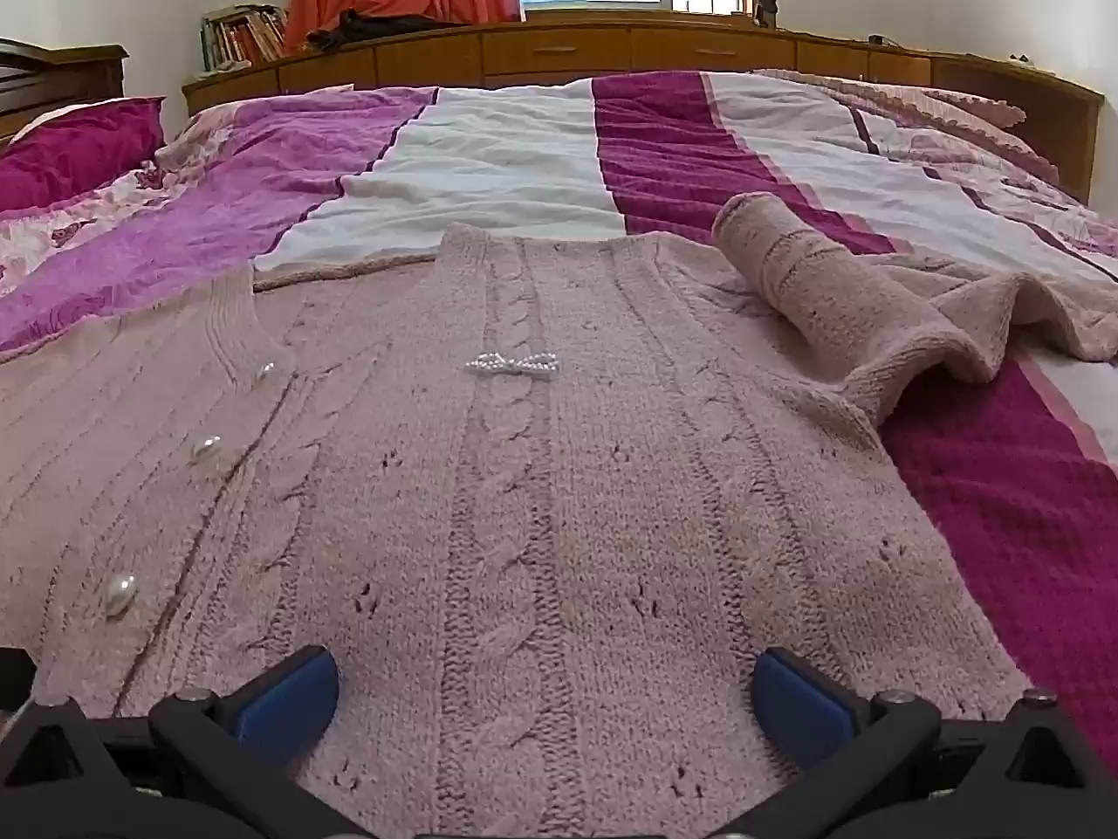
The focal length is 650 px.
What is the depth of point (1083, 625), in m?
0.131
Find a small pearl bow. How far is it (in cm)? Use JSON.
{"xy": [512, 365], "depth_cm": 24.3}
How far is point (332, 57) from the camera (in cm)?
188.9
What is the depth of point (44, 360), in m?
0.332
